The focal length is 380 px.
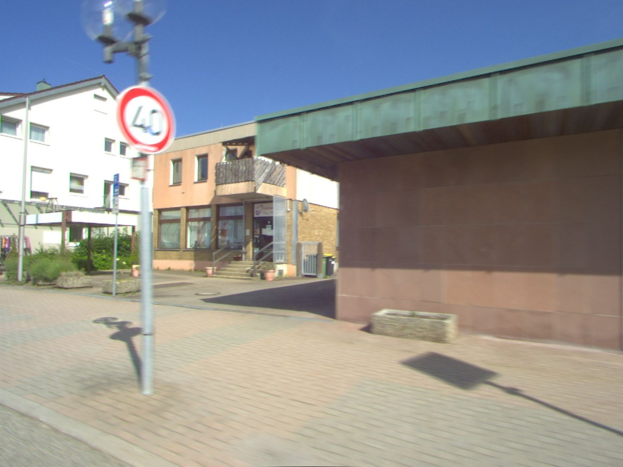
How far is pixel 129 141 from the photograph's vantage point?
11.3ft

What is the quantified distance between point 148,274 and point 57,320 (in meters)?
12.1

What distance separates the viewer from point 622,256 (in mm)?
5090

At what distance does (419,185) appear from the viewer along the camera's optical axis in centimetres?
647

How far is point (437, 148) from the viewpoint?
6.23m

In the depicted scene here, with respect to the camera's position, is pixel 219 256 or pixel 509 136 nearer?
pixel 509 136

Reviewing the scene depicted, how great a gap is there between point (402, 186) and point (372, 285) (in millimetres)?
1758

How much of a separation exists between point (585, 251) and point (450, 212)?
1.86 m

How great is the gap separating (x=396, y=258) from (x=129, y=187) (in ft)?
88.3

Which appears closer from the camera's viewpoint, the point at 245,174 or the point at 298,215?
the point at 245,174

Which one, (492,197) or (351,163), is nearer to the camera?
(492,197)

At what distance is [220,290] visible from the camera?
41.2 ft

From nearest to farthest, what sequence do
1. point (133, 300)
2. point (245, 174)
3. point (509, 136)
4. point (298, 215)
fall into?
point (509, 136), point (133, 300), point (245, 174), point (298, 215)

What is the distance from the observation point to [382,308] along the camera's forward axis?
6.71 metres

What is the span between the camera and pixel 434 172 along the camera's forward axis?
6.36 meters

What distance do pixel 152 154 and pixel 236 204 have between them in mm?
16947

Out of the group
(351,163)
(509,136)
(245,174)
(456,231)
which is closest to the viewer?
(509,136)

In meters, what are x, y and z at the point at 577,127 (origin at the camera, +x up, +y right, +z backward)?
(1.35, 3.51, -5.10)

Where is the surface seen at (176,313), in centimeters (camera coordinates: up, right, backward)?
(-167, -290, -818)

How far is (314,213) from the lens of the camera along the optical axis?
19.7 metres

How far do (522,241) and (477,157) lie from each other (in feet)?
4.61

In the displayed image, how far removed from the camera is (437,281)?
6.26m

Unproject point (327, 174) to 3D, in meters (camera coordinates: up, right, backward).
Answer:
(1.23, 0.35, -8.35)
